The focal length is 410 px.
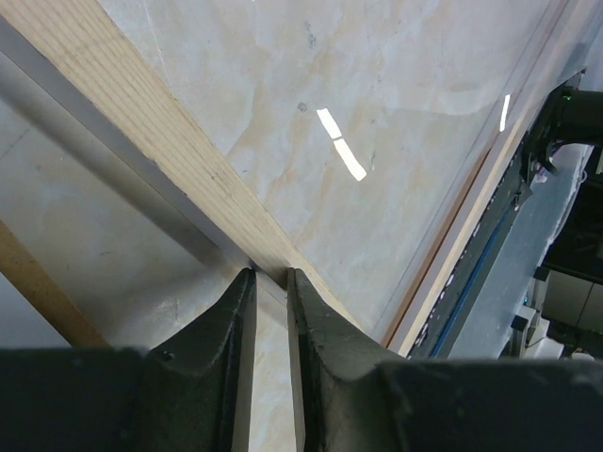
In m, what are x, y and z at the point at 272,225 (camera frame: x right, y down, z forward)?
(-0.011, 0.000, 0.149)

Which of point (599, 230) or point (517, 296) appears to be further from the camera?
point (599, 230)

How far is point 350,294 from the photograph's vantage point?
0.246m

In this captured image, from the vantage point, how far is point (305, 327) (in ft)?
0.297

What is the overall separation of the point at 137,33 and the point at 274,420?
19.9 centimetres

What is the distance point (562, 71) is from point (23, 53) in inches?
23.03

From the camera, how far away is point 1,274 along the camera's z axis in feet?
0.288

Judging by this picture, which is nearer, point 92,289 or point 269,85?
point 92,289

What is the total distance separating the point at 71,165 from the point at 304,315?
0.069 metres

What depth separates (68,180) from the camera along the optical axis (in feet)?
0.323

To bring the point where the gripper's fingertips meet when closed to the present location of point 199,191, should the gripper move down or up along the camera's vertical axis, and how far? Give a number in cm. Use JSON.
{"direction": "up", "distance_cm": 3.0}

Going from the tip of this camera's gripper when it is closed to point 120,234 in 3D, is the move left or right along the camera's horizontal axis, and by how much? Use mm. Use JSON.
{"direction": "left", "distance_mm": 42}

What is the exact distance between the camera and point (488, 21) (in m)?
0.288

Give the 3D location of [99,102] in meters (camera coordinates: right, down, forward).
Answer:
(-0.047, -0.029, 0.091)

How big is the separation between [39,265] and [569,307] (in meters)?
4.131

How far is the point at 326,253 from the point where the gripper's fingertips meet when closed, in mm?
66

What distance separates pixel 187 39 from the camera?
11.4 cm

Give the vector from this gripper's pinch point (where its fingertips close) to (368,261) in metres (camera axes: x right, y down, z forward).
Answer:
(0.052, 0.002, 0.104)

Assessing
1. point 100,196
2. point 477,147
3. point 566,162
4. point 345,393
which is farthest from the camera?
point 566,162

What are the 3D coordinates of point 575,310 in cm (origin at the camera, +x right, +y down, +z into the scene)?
(223.0, 69.0, 347.2)

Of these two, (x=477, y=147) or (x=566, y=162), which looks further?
(x=566, y=162)

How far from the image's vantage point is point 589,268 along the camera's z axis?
3.223 metres

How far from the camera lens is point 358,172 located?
21.1cm

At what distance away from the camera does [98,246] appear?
110 millimetres

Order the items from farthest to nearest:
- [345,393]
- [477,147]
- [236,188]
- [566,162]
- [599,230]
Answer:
[599,230] > [566,162] > [477,147] > [236,188] > [345,393]

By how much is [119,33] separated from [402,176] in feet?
0.632
